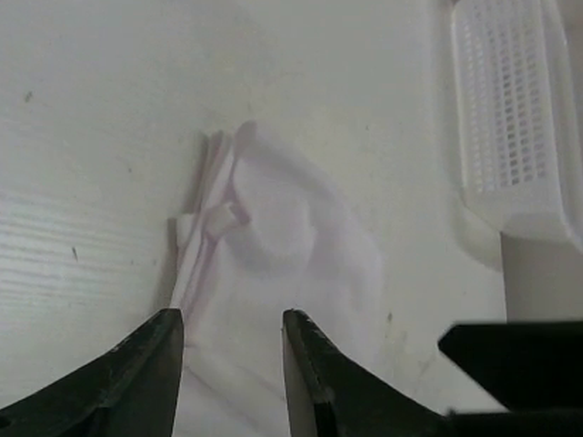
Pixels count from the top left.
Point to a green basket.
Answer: This photo doesn't show any green basket.
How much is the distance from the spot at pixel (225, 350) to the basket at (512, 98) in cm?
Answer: The distance is about 50.8 centimetres.
